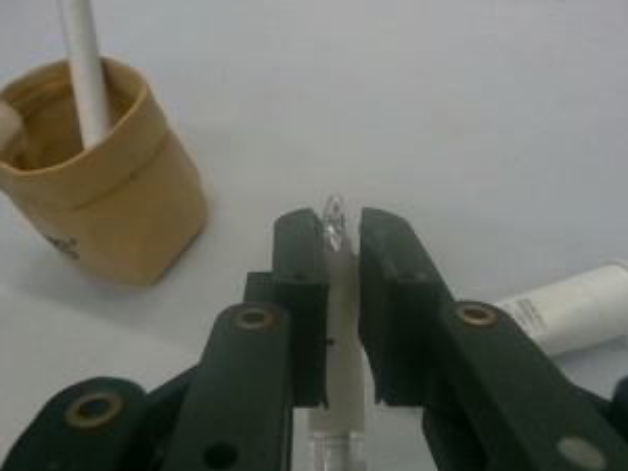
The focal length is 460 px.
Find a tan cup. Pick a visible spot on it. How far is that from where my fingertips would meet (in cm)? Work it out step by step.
Where the fingertips would meet: at (341, 277), depth ≈ 11.2 cm
Tan cup: at (109, 197), depth ≈ 17.1 cm
Forward = object depth - fingertip depth = 17.1 - 11.2 = 5.9 cm
Right of the fingertips ≈ -8.2 cm
Down from the fingertips ≈ -2.7 cm
Distance = √(forward² + right² + down²) = √(5.9² + (-8.2)² + (-2.7)²) = 10.5 cm
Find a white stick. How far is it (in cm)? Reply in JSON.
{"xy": [88, 107], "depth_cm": 18.6}
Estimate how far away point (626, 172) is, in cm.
20.6
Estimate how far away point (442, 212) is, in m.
0.211
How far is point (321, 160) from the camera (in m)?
0.245
